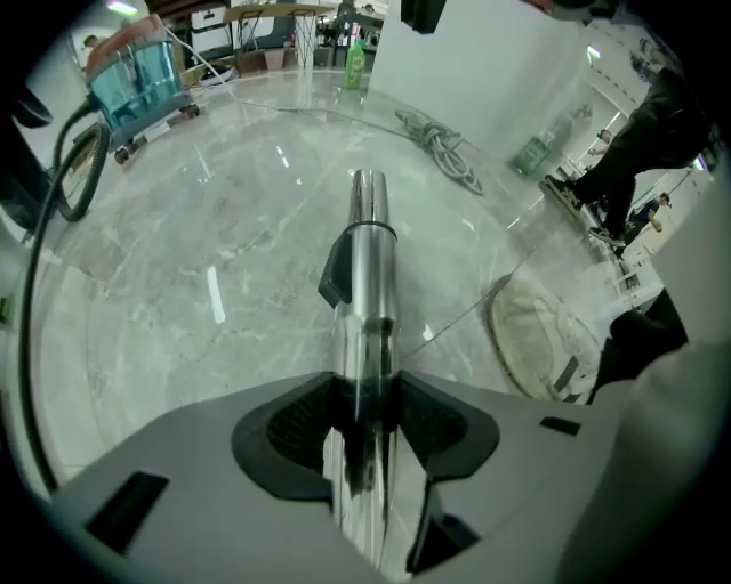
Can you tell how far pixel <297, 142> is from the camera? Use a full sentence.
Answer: The camera is separated from pixel <297, 142> by 23.5 cm.
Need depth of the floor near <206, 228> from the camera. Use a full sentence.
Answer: Along the camera's viewing axis, the floor near <206, 228> is 14.8 cm out.
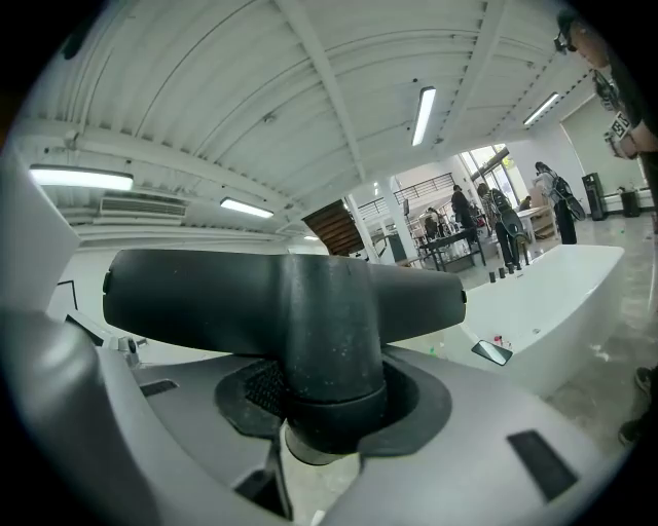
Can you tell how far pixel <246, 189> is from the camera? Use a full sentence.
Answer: The camera is separated from pixel <246, 189> by 226.4 cm.
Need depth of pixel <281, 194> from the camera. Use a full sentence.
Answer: Along the camera's viewing axis, pixel <281, 194> is 304.9 cm out.
